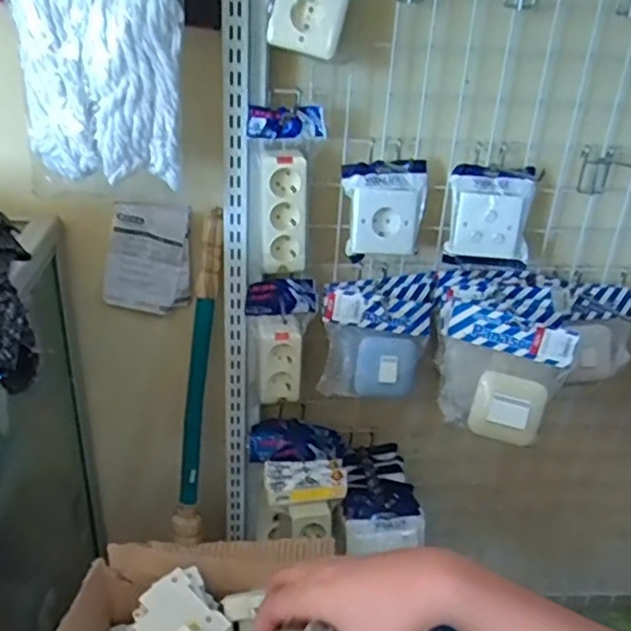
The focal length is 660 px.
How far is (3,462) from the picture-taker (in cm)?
108.6

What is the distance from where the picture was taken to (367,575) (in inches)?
14.97

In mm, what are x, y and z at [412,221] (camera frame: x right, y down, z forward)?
(134, -129, 914)

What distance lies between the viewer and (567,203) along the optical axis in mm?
969

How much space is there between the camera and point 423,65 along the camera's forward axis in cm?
88.9

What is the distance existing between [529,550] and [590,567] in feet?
0.470

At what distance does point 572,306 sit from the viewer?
97.4cm

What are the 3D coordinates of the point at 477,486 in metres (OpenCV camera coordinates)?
(0.304, 0.320, 1.246)

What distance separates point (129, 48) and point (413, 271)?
19.39 inches

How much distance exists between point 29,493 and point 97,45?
76.7cm

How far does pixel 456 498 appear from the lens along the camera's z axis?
125.5 cm

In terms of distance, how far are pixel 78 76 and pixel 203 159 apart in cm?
21.1

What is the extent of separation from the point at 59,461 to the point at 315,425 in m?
0.465

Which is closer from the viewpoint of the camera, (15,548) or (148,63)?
(148,63)

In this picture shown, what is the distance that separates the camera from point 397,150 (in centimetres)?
91.7

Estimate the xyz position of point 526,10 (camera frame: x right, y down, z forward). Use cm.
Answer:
(28.1, -40.7, 88.4)

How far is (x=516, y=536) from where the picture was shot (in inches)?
53.81

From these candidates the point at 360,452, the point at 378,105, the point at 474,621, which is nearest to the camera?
the point at 474,621

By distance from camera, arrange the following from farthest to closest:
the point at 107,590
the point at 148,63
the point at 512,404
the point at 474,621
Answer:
the point at 512,404 > the point at 148,63 > the point at 107,590 > the point at 474,621

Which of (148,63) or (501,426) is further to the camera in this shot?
(501,426)

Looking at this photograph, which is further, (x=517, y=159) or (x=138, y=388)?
(x=138, y=388)

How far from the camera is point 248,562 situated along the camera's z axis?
63.9 centimetres

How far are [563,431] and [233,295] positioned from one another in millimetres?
675
